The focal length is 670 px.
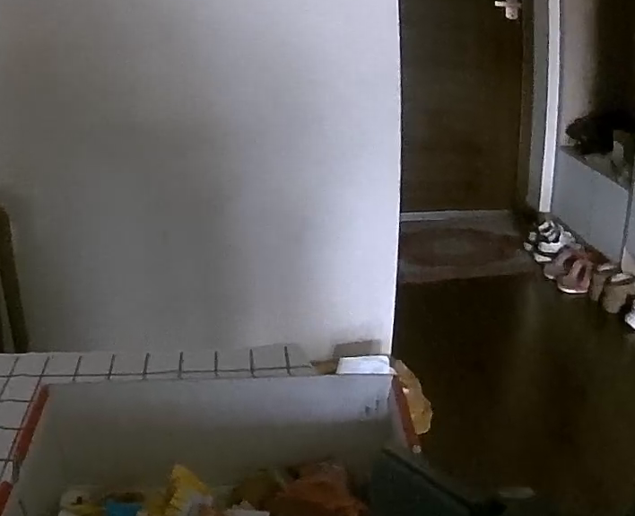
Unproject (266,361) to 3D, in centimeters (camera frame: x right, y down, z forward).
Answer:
(-5.3, 10.9, 70.3)

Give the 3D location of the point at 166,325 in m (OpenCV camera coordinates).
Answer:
(-0.324, 0.145, 1.406)

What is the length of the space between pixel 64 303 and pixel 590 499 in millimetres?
1348

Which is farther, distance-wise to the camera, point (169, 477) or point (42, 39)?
point (42, 39)

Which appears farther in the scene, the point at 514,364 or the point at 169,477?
the point at 514,364

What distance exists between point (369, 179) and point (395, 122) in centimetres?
12.7

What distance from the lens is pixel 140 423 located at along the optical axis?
1.621 ft

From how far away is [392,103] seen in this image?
1293 mm

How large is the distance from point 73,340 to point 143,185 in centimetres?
39.5

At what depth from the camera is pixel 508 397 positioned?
74.85 inches

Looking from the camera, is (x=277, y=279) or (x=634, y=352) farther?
(x=634, y=352)

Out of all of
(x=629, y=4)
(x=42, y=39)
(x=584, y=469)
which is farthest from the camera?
(x=629, y=4)

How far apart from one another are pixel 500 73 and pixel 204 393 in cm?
275.6

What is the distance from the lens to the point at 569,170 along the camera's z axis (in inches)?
109.67

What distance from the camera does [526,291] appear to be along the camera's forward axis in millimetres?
2526

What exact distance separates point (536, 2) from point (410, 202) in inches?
43.28

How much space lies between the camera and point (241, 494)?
488 mm

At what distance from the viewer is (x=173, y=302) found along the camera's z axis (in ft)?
4.550

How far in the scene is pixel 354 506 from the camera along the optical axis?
1.420 ft

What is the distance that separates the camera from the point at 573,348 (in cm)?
215.2

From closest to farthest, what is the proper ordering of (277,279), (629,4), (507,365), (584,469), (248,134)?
(248,134) → (277,279) → (584,469) → (507,365) → (629,4)

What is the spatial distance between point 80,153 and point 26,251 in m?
0.246

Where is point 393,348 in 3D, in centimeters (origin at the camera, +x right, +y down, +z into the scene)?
(25.1, 28.8, 215.3)
